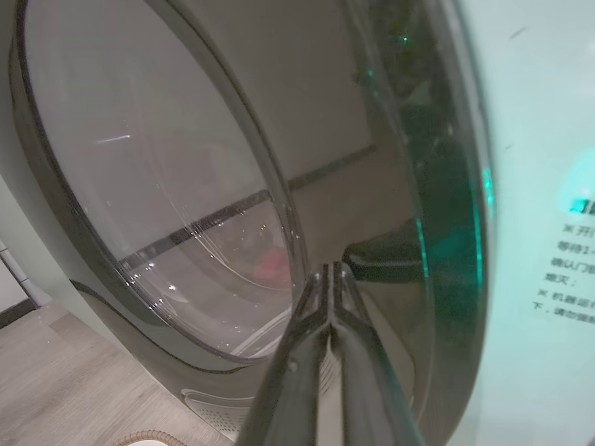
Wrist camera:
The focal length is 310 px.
Checking the spot at pixel (548, 397) against the spot at pixel (23, 327), the farther from the camera turns out to be the spot at pixel (23, 327).
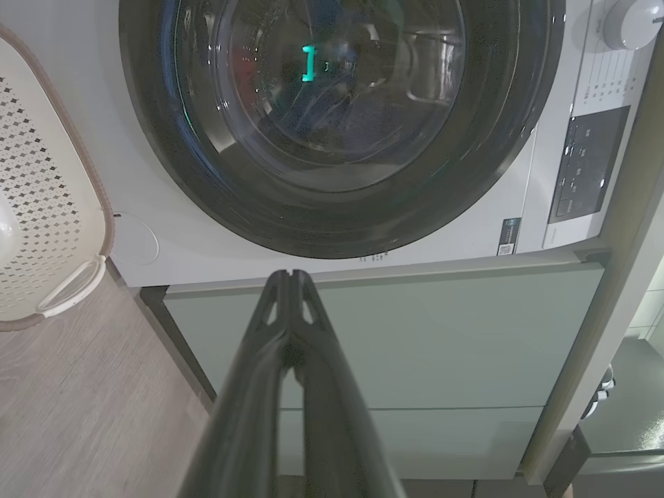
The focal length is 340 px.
Checking the spot at pixel (562, 248) against the door at (207, 204), the farther from the camera turns out to be the spot at pixel (562, 248).
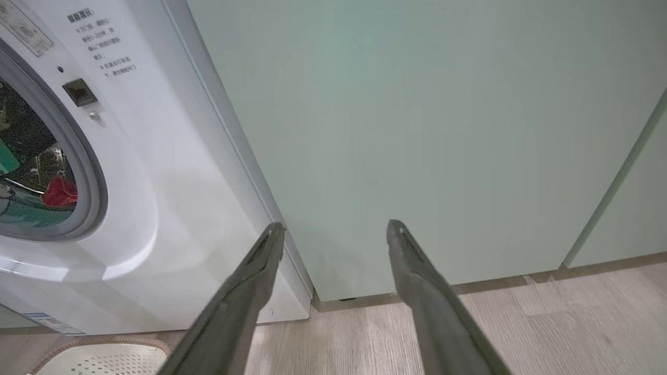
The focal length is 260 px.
Checking the red garment at (59, 191) against the white washing machine at (157, 172), the farther from the camera turns out to be the red garment.
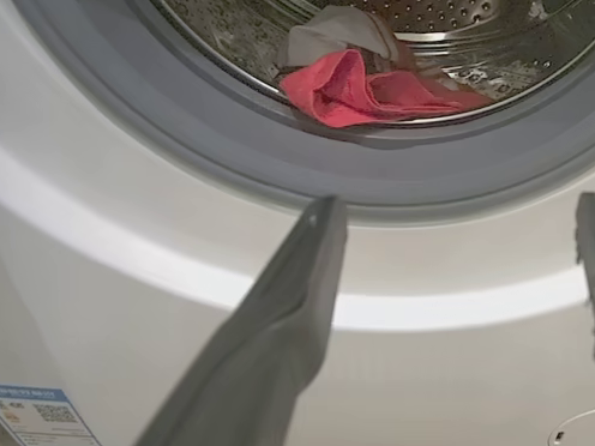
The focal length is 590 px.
Checking the spot at pixel (270, 230) against the blue-white sticker at (40, 419), the farther from the camera turns out to be the blue-white sticker at (40, 419).
